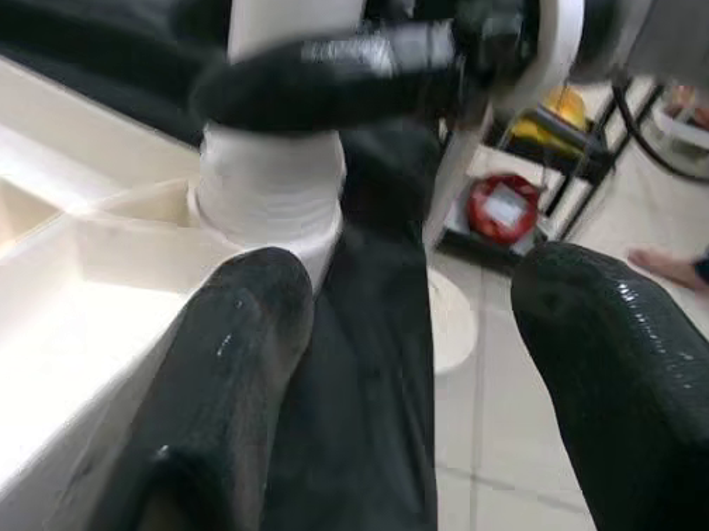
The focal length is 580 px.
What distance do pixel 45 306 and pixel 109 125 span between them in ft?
0.263

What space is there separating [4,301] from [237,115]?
0.092 meters

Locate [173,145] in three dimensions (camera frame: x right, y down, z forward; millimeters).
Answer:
(-71, -47, 224)

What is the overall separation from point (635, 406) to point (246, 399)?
4.3 centimetres

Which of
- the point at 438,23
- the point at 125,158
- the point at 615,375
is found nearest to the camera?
the point at 615,375

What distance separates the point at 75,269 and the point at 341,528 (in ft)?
0.386

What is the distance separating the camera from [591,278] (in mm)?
78

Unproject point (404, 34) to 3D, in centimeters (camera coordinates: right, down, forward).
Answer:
(1.3, -5.9, 14.1)

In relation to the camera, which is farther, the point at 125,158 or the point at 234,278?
the point at 125,158

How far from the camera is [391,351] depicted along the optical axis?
222 mm

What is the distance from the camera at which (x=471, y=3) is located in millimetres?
148

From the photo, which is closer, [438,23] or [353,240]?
[438,23]

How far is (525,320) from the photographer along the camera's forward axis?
0.318 feet

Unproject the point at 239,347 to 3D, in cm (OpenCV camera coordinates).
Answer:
(-1.3, 0.9, 6.6)

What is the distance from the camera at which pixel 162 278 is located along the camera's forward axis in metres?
0.195

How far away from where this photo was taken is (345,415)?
7.61 inches

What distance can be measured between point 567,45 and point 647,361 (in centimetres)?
12.3

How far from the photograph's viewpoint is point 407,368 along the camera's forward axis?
0.724 ft

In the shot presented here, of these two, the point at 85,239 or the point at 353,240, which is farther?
the point at 353,240

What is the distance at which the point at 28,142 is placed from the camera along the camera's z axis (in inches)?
8.82

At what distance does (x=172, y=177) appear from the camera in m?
0.223

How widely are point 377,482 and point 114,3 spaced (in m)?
0.280

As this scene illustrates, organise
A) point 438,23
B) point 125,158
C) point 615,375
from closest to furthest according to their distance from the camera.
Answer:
point 615,375, point 438,23, point 125,158
